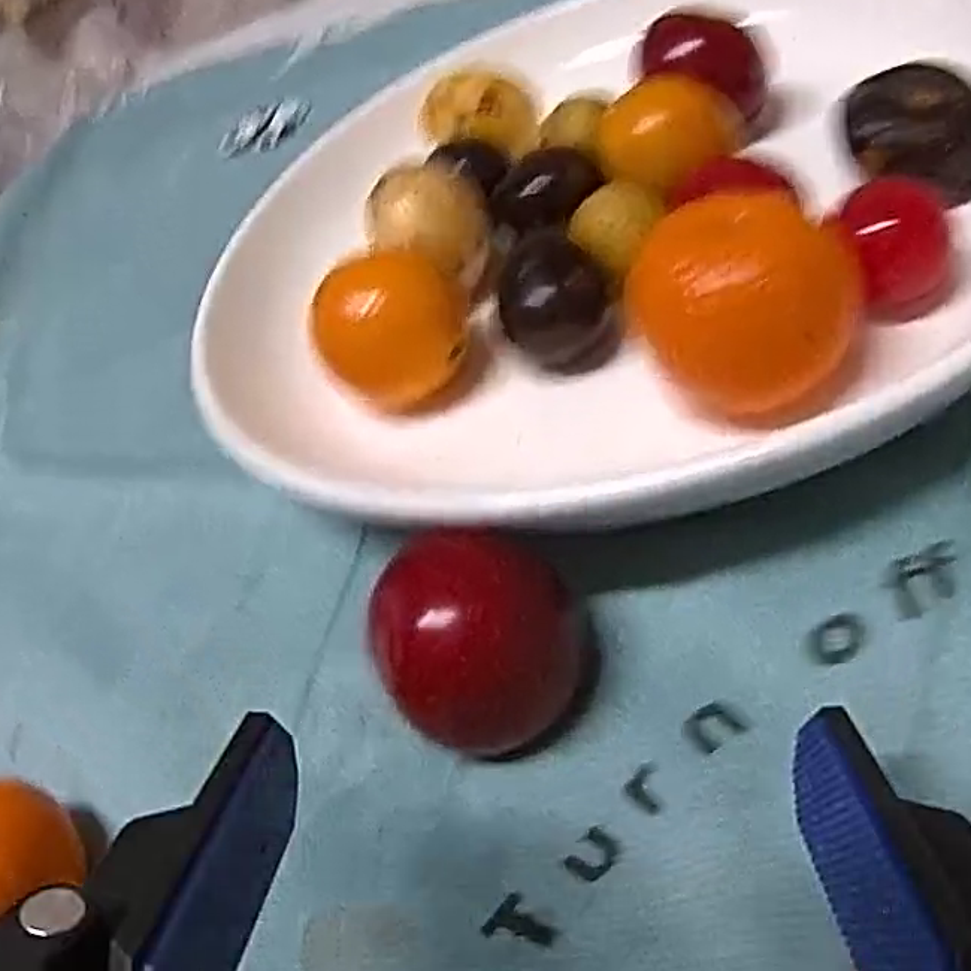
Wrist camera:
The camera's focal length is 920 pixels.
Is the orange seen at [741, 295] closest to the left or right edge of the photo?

right

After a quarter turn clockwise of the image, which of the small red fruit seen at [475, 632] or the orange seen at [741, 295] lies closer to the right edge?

the orange

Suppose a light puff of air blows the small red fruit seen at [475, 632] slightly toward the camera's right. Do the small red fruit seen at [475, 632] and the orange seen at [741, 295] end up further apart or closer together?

closer together

